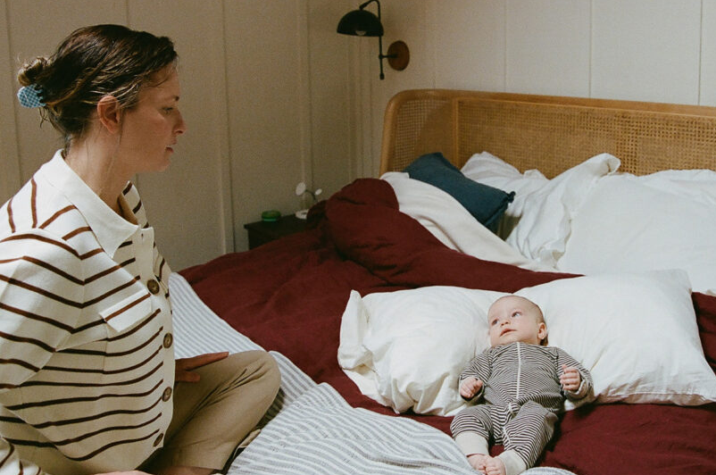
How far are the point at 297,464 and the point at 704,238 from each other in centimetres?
121

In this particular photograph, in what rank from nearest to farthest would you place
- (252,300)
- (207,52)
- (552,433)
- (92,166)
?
(92,166) → (552,433) → (252,300) → (207,52)

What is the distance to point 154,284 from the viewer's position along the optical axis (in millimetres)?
1276

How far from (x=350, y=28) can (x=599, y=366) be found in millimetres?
1864

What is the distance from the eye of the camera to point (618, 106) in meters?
2.41

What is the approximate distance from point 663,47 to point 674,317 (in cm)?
106

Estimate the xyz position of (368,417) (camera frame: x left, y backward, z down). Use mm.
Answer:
(-20, -1512, 347)

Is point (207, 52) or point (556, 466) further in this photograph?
point (207, 52)

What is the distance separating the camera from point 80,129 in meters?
1.20

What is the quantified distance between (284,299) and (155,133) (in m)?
0.99

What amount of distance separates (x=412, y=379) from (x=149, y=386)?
57 centimetres

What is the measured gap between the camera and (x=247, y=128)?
3.23 metres

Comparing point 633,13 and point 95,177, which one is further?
point 633,13

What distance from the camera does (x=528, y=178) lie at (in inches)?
103

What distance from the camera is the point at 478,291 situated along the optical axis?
6.24 feet

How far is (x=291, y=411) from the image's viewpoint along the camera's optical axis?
155 centimetres

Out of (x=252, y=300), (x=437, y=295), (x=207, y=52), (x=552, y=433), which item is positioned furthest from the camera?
(x=207, y=52)

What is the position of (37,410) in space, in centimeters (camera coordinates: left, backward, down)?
(45, -110, 24)

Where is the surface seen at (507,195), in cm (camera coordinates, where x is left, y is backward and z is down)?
(-47, -246, -13)

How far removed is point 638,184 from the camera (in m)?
2.20

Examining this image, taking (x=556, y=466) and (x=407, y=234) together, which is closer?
(x=556, y=466)

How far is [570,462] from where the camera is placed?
4.53ft

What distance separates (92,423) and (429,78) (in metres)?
2.30
